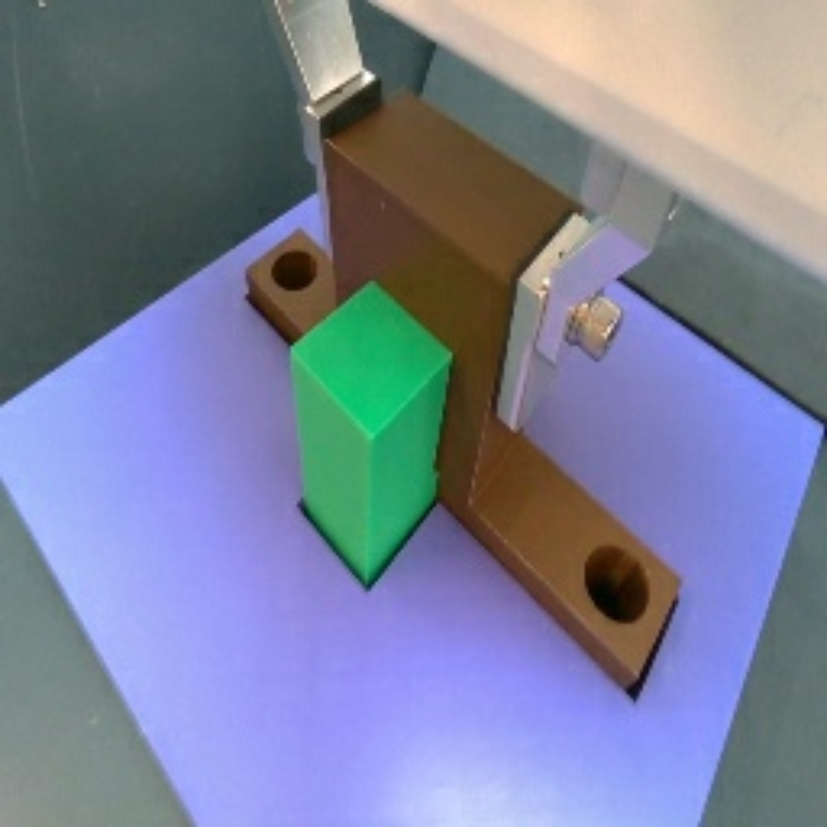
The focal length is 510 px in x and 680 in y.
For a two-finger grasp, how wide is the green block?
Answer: 4.0 centimeters
